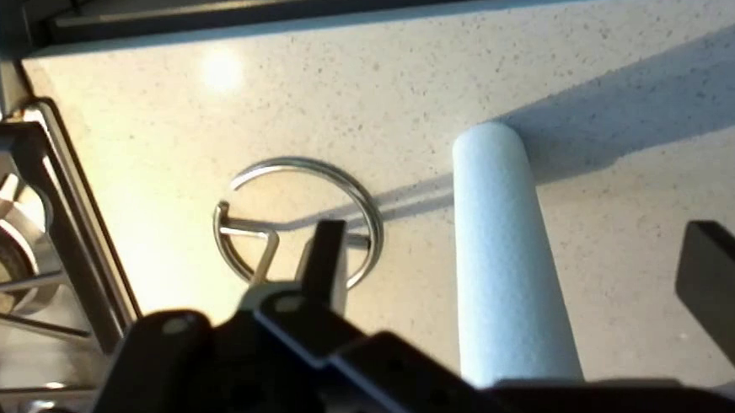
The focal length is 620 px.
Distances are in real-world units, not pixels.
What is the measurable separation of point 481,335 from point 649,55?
25.7cm

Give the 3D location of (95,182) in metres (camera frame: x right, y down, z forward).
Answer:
(-0.222, -0.020, 0.516)

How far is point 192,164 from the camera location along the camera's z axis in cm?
49.7

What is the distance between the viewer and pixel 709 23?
0.399 metres

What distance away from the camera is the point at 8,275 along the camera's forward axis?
567 mm

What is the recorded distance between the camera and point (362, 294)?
0.549m

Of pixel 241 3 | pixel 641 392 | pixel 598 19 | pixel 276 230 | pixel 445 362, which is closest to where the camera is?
pixel 641 392

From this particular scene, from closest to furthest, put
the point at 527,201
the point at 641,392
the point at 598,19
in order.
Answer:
the point at 641,392, the point at 527,201, the point at 598,19

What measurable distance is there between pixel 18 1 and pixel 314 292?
46.2 cm

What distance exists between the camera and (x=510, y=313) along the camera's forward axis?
10.93 inches

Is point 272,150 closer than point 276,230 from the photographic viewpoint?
Yes

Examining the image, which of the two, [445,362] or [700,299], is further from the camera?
[445,362]

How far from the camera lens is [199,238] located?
533mm

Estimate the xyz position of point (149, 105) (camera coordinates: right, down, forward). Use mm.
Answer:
(-165, -77, 474)

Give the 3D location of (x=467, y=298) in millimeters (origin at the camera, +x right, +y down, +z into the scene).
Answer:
(49, 45, 304)

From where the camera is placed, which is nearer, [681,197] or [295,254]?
[681,197]

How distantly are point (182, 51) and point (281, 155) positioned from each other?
0.343ft

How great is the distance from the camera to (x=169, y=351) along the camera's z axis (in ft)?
0.337

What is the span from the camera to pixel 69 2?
528 millimetres

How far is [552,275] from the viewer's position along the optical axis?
0.310 meters

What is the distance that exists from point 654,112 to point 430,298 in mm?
239

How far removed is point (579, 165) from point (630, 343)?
0.191 meters

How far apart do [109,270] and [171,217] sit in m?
0.077
